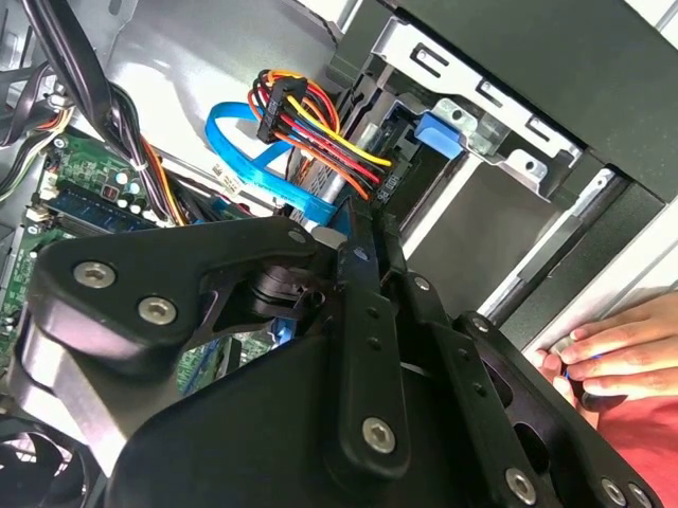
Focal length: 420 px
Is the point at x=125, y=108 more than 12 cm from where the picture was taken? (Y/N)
Y

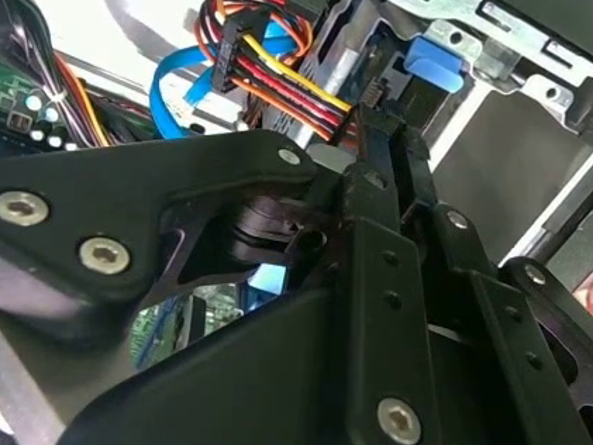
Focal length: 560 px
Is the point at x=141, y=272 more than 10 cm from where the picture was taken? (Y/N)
N

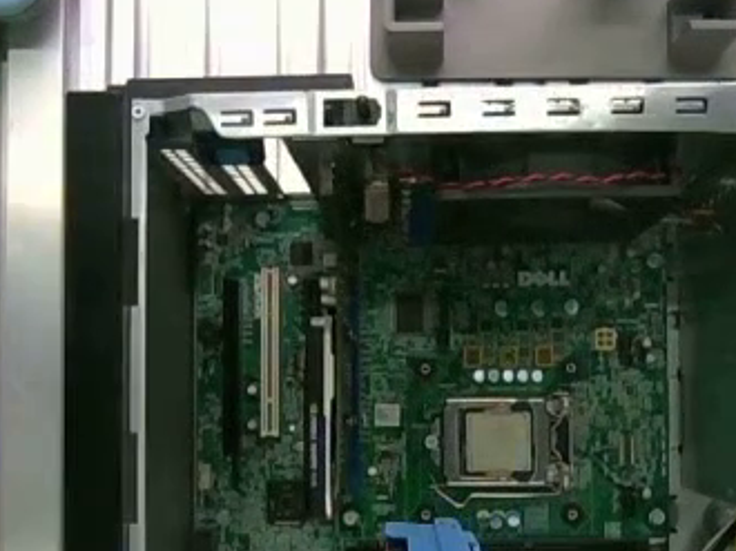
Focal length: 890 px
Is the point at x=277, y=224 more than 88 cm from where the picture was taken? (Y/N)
N

